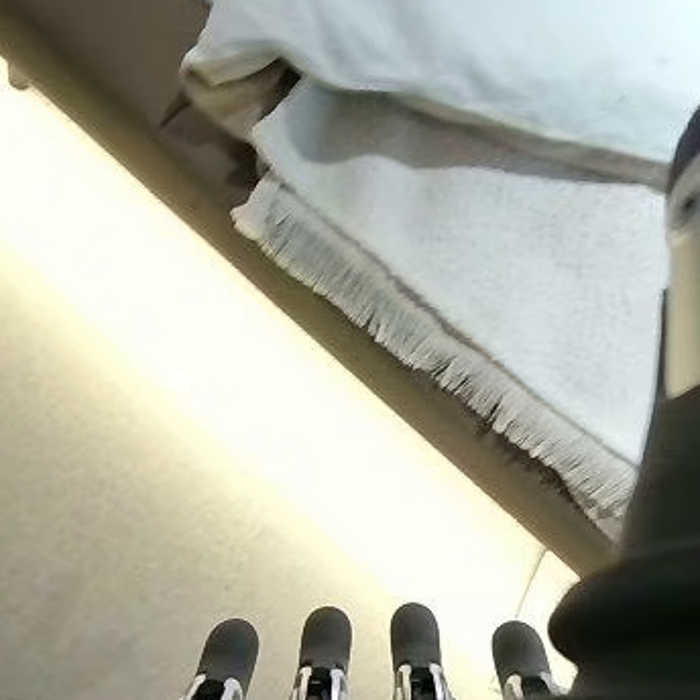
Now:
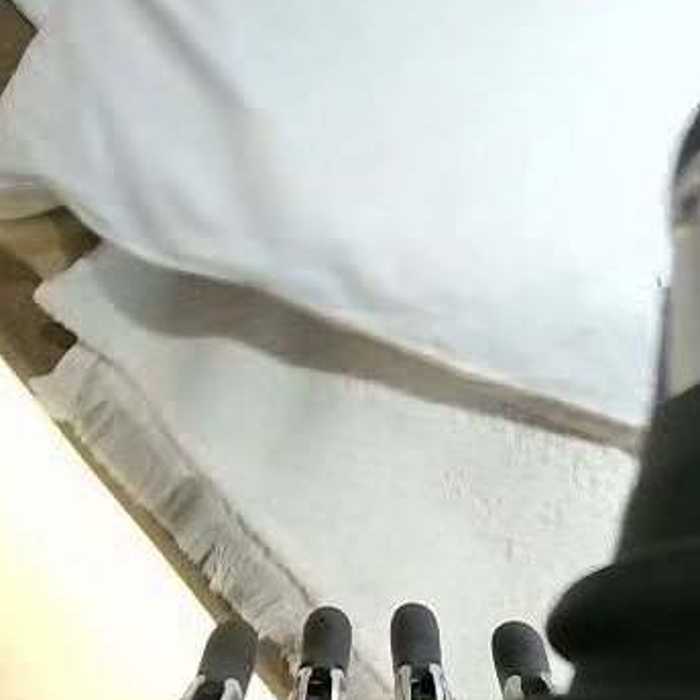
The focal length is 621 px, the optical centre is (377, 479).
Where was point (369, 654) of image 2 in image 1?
[494, 351]
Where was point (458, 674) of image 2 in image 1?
[554, 348]
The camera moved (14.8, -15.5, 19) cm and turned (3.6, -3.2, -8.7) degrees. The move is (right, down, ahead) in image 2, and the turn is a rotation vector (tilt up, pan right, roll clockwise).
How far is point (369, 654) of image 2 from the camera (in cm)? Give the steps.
Match in image 1: (494, 351)
Lens distortion: small
Without the rotation = (494, 351) rotated by (-3.6, 3.2, 8.7) degrees = (544, 411)
Disparity in y = 411 − 654 = -243 px
Pixels from centre = 411 − 479 = -68 px
Depth = (focal length × move down − pixels from centre × move ahead) / disparity = (621 × (-15.5) − (-68) × 19) / (-243) = (-9625.5 − (-1292)) / (-243) = -8333.5 / (-243) = 34.3 cm
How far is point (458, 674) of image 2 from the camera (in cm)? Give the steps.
Match in image 1: (554, 348)
Lens distortion: small
Without the rotation = (554, 348) rotated by (-3.6, 3.2, 8.7) degrees = (605, 417)
Disparity in y = 417 − 674 = -257 px
Pixels from centre = 417 − 479 = -62 px
Depth = (focal length × move down − pixels from centre × move ahead) / disparity = (621 × (-15.5) − (-62) × 19) / (-257) = (-9625.5 − (-1178)) / (-257) = -8447.5 / (-257) = 32.9 cm
